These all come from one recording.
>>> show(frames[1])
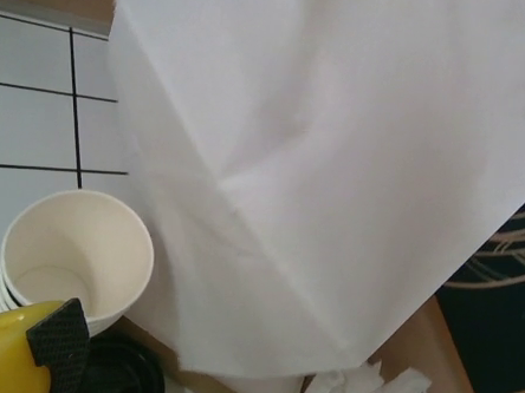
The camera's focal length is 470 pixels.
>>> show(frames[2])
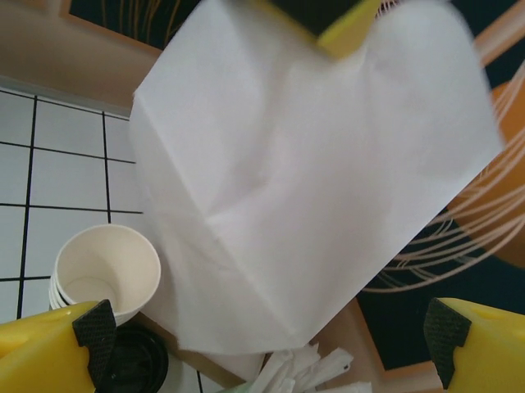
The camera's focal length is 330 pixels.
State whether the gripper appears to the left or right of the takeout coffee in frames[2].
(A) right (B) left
A
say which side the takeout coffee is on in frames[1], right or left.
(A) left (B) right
A
